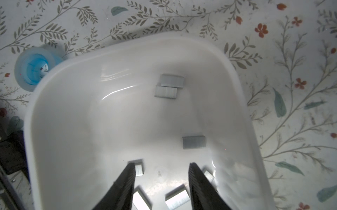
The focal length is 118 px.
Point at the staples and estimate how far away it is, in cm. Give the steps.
Pixel: (171, 81)
Opposite edges: (159, 79), (184, 82)
Size in the image = √((184 - 159)² + (82 - 79)²) = 25 px
True size ≈ 3.0 cm
Distance from the camera = focal length × true size / size in the image = 118 × 3.0 / 25 = 14.2 cm
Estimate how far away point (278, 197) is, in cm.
13.9
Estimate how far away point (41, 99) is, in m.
0.092
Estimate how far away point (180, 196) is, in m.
0.139
